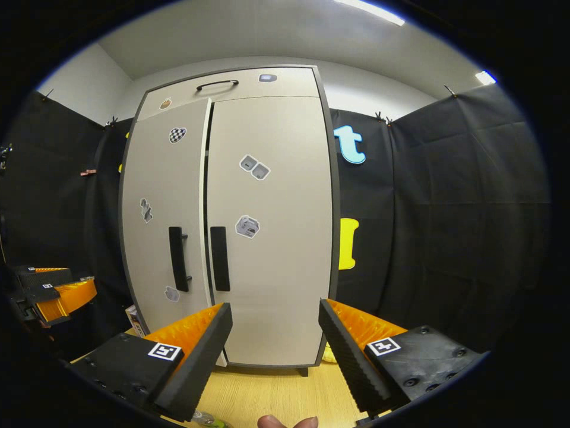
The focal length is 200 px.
Where along the depth axis is the point at (224,248), counting from the camera? Report lengths in mm. Roughly is fine. Say it as you would aloud. Answer: three hundred thirty-five millimetres
For this image, is the point at (241,204) less than 600 millimetres away from the camera? Return a boolean. Answer: true
What distance separates the point at (319,124) from the camera? Report lengths in mm. Roughly is fine. Say it as you would aloud. Answer: three hundred seventy-five millimetres
